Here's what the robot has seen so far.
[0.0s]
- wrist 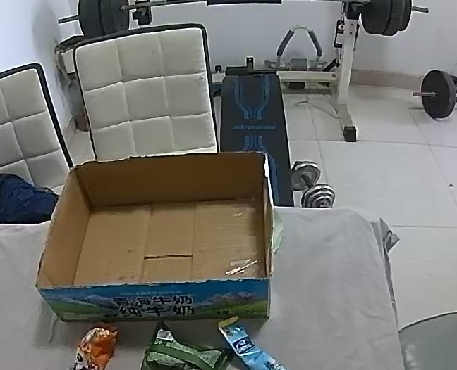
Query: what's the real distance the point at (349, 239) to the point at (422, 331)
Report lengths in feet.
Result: 1.1 ft
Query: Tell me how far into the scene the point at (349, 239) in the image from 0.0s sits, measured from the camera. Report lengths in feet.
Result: 2.3 ft
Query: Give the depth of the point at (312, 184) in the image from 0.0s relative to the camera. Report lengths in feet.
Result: 5.7 ft
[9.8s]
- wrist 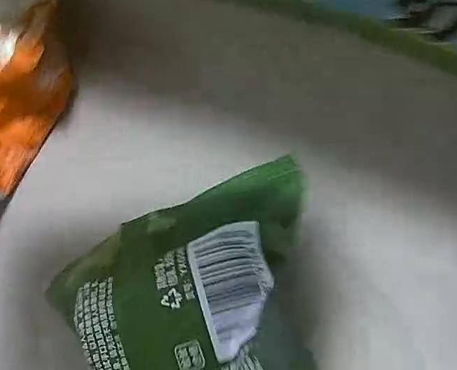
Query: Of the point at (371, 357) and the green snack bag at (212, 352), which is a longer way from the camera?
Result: the point at (371, 357)
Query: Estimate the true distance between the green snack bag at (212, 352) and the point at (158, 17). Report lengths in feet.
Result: 0.4 ft
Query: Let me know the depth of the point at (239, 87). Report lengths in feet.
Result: 0.5 ft
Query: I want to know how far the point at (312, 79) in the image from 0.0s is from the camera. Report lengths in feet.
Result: 7.6 ft
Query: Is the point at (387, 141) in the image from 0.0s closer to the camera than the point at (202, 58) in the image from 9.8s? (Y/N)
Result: N
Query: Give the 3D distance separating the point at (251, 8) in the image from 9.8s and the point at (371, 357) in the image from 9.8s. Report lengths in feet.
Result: 0.4 ft
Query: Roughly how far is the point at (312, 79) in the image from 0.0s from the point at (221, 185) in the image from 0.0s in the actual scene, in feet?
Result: 5.7 ft
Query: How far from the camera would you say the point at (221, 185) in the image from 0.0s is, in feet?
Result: 2.4 ft
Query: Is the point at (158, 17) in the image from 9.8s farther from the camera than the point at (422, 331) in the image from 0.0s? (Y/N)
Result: N
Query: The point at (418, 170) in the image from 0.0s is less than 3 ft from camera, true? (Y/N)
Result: N
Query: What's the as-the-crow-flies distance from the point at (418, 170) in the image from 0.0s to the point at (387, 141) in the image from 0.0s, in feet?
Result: 0.8 ft
